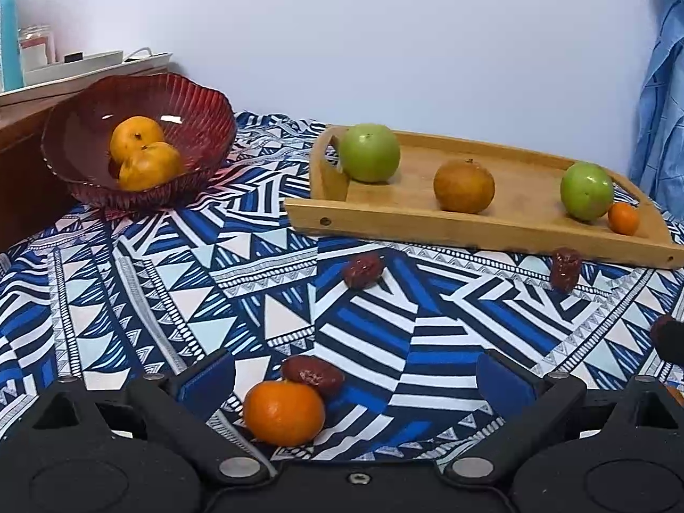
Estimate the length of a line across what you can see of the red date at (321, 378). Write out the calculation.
Real size ≈ 3.1 cm
Opposite edges: (285, 359), (341, 389)
Apparent size = √((341 - 285)² + (389 - 359)²) = 64 px
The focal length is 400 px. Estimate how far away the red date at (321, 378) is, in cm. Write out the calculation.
Depth = focal length × real size / apparent size = 400 × 3.1 / 64 = 19.4 cm
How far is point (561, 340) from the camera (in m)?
0.224
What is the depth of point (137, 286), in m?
0.241
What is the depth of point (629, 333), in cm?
23.0
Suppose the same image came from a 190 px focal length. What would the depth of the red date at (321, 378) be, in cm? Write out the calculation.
Depth = focal length × real size / apparent size = 190 × 3.1 / 64 = 9.2 cm
